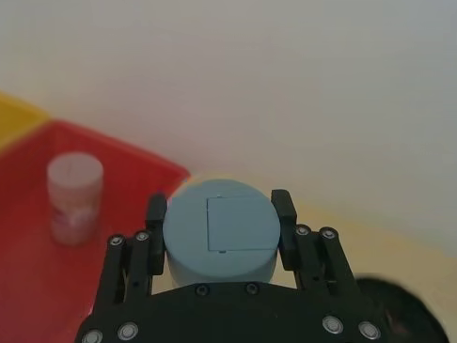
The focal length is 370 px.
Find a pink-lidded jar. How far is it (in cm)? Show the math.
Location: (75, 173)
Endpoints: (75, 152), (75, 244)
Size in the image = 244 - 152 = 92 px
Real size ≈ 9.0 cm
Distance from the camera = focal length * real size / size in the image = 370 * 9.0 / 92 = 36.2 cm
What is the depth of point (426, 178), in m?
0.40
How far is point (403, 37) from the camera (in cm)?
35.1
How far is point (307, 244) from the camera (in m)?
0.14
